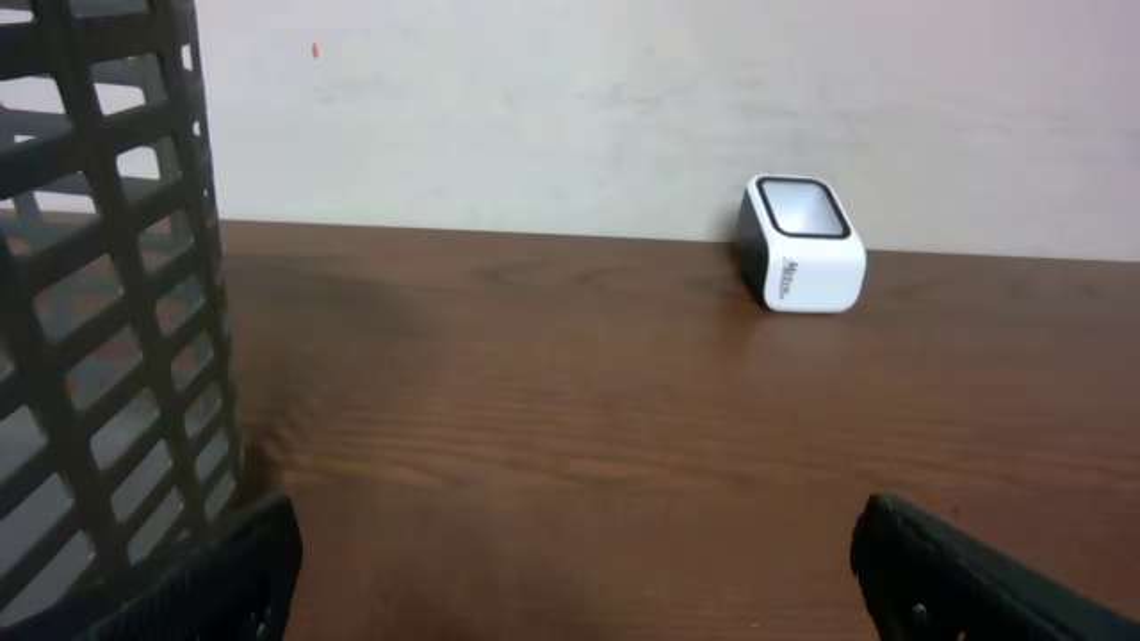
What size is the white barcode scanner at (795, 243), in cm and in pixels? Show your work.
True size ~ 11.3 cm
Opposite edges: (736, 240), (862, 248)
Apparent size = sqrt((862 - 736)**2 + (248 - 240)**2) = 126 px
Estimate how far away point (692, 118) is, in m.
0.548
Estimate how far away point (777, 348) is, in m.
0.452
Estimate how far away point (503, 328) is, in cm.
44.0
